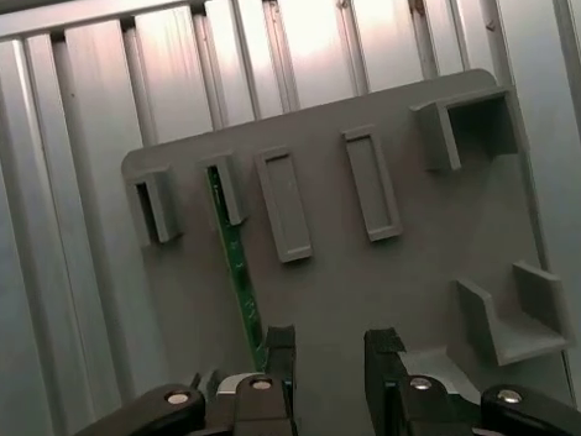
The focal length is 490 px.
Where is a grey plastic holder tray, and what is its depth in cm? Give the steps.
Location: (380, 210)
Edges: (159, 322), (533, 232)
Size in pixels = √((533 - 159)² + (322 - 232)²) = 385 px
Real size ≈ 20.7 cm
Distance from the camera = focal length · real size / size in pixels = 490 · 20.7 / 385 = 26.3 cm
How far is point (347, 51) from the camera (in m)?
0.27
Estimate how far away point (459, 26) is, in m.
0.27
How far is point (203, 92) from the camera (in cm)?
27.0
